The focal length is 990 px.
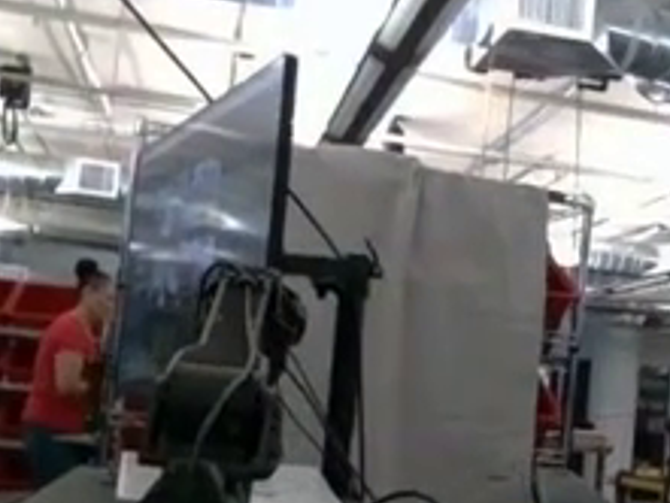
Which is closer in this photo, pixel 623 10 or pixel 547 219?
pixel 547 219

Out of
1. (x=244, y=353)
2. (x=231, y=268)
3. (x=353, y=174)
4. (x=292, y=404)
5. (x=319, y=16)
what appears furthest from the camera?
(x=319, y=16)

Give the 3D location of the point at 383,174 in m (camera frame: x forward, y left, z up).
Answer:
(2.513, -0.128, 0.189)

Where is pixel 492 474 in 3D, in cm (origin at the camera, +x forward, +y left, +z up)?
(247.6, -40.9, -57.6)

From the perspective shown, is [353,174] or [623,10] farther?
[623,10]

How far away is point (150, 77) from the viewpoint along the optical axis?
18.354 feet

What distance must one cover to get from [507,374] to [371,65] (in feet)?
4.999

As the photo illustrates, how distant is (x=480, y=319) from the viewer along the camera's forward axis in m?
2.520

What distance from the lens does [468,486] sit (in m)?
2.463

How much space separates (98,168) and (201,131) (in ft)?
14.628

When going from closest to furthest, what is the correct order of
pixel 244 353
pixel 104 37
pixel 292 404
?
pixel 244 353 → pixel 292 404 → pixel 104 37

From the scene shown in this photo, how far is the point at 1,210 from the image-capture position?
18.735 ft

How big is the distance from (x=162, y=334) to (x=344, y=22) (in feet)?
9.139

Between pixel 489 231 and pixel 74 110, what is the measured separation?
12.360 feet

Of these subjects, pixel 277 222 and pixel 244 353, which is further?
pixel 277 222

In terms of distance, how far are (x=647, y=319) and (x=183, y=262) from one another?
15.200ft

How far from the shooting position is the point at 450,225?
2.538 m

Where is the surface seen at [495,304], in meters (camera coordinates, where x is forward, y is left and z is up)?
(2.533, -0.421, -0.140)

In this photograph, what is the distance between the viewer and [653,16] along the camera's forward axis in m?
4.296

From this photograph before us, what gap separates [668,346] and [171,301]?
464.4 cm

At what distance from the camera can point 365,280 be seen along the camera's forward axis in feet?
5.250

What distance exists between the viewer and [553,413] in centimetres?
266.6

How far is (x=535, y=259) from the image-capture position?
2.568 m
